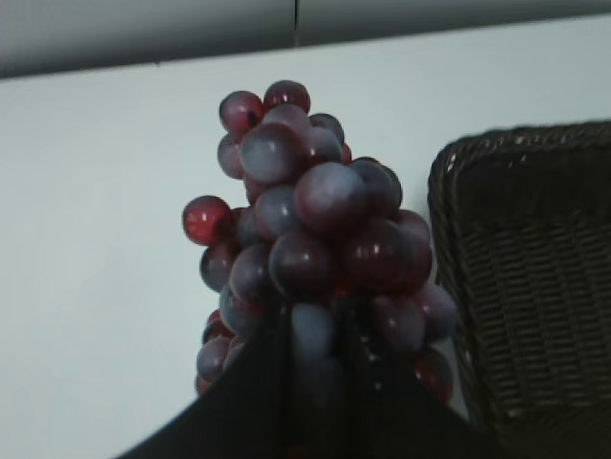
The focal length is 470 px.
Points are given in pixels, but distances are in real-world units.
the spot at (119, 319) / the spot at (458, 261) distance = 277 mm
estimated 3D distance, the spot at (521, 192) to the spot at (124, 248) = 352 mm
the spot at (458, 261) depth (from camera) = 352 mm
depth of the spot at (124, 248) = 417 mm
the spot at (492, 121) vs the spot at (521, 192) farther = the spot at (492, 121)
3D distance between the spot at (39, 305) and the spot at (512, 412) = 390 mm
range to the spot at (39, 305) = 397 mm
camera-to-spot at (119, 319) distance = 391 mm
